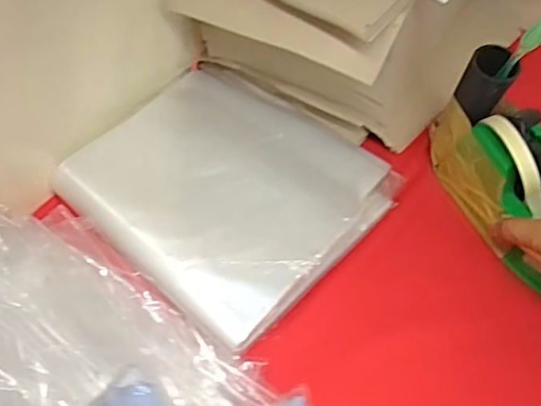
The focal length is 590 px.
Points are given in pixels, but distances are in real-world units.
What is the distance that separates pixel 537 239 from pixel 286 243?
19.0cm

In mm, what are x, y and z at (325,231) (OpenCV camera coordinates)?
(47, 24, 506)

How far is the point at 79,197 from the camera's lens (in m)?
0.513

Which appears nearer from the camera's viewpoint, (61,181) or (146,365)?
(146,365)

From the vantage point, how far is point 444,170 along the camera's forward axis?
566mm

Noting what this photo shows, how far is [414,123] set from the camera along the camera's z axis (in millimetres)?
600

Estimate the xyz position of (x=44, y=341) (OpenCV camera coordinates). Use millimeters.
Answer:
(-155, 96, 393)

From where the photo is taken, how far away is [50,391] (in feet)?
1.259

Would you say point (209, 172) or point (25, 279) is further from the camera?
point (209, 172)

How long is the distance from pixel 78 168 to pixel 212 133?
0.132 m

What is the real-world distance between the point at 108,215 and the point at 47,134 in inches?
3.61

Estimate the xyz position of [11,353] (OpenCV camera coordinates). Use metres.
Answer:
(-0.173, 0.101, 0.380)

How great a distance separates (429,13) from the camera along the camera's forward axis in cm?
58.1

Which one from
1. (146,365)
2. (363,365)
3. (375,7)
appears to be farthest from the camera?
(363,365)

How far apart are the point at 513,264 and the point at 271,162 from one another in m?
0.228

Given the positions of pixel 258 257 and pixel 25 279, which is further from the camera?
pixel 258 257

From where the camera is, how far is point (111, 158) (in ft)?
1.765

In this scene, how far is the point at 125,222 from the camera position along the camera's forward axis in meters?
0.497

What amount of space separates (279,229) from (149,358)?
17.0 cm

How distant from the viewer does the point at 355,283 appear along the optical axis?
0.514m

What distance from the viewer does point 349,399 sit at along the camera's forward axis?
0.493 m

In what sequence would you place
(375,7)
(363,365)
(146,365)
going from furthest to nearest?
(363,365) > (375,7) > (146,365)

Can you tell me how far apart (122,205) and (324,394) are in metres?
0.233
